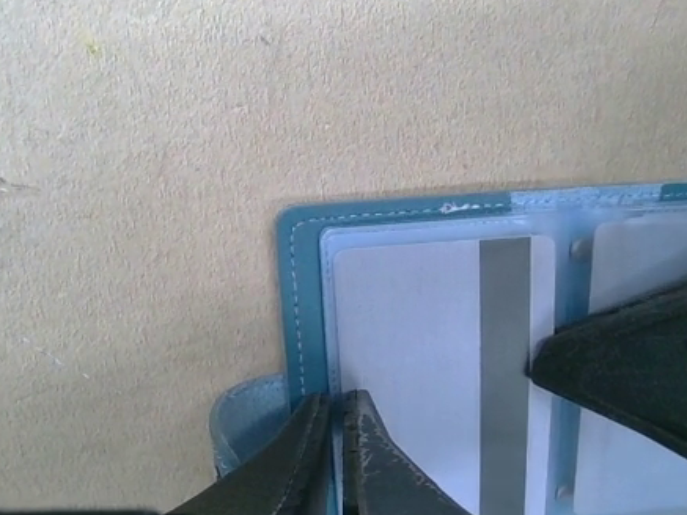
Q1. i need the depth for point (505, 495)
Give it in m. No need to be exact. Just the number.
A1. 0.17

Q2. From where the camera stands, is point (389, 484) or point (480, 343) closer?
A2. point (389, 484)

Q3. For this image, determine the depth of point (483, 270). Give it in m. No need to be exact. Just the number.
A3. 0.15

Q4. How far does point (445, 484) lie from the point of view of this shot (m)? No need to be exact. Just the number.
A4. 0.16

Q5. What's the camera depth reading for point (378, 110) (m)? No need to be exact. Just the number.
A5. 0.15

